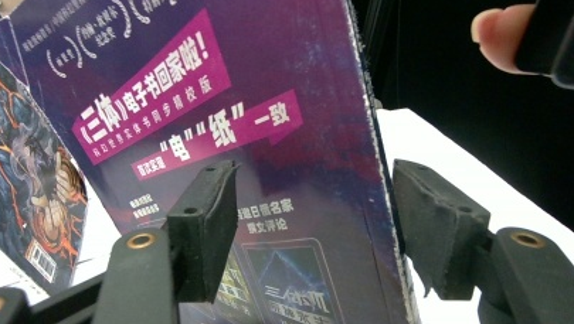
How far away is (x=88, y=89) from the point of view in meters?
0.17

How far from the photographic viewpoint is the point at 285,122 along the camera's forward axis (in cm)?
11.2

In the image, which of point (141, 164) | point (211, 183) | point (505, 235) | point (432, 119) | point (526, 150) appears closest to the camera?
point (505, 235)

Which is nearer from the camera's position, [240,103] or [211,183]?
[211,183]

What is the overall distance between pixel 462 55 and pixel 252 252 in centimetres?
124.6

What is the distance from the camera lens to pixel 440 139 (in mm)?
535

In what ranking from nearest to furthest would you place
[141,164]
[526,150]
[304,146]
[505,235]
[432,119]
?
[505,235], [304,146], [141,164], [526,150], [432,119]

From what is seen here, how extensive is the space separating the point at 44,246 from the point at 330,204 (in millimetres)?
266

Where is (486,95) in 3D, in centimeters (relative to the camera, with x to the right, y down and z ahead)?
(70.1, -23.4, 106.3)

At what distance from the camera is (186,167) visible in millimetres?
153

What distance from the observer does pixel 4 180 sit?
8.96 inches

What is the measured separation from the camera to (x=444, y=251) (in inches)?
2.91

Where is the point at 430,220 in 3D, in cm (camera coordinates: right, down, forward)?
(3.7, 1.5, 7.9)

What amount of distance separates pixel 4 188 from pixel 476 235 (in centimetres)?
29.4

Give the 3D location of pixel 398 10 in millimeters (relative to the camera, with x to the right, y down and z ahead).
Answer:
(483, -655, 1312)

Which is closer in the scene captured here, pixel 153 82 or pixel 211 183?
pixel 211 183

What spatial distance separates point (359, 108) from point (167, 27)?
8.2 centimetres

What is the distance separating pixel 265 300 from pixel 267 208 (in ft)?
0.21

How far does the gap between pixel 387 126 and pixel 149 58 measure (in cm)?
48.6

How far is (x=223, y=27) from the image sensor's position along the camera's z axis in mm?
108

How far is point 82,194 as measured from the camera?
35.3 cm

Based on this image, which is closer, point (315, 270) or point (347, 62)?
point (347, 62)

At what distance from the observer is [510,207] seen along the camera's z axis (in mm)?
418
